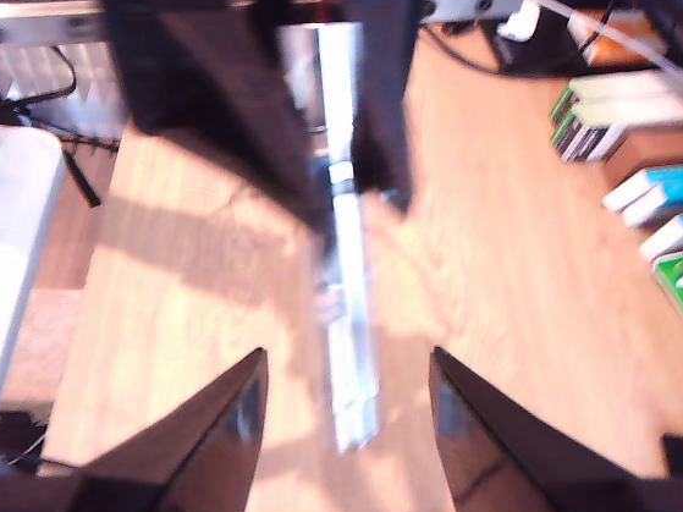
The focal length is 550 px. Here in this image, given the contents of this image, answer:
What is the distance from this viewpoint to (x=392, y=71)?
0.130 m

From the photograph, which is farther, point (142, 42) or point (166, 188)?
point (166, 188)

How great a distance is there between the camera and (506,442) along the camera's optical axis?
0.088 metres

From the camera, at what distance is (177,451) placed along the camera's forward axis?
0.280ft

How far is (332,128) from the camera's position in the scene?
0.371 feet

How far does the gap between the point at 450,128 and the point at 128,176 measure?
0.317 metres

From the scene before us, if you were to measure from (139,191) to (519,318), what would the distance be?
339 mm

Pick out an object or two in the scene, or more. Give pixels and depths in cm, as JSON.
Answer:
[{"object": "silver pointer", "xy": [352, 318], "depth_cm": 12.5}, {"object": "wooden table", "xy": [186, 284], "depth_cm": 43.7}]

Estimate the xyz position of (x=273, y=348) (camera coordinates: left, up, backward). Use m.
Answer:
(0.051, -0.070, -0.419)

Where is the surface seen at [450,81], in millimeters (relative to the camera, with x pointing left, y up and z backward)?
(-120, 194, -614)

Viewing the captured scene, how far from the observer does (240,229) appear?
471mm

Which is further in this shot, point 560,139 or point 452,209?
point 560,139

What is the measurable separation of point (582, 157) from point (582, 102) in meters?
0.055

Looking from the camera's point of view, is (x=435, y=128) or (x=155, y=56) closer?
(x=155, y=56)

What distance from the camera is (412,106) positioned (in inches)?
22.97

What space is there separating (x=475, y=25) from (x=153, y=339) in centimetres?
51.8

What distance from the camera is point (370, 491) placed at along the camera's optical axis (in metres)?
0.377

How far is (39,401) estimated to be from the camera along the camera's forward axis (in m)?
1.100
